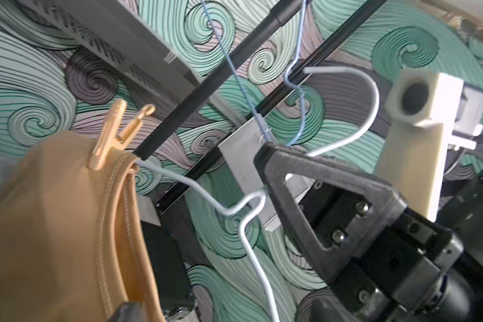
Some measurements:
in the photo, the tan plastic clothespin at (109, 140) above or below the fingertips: Above
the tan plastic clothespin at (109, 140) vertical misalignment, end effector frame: Down 2.3 centimetres
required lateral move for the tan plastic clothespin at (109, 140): Left
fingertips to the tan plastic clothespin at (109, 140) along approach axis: 15.6 centimetres
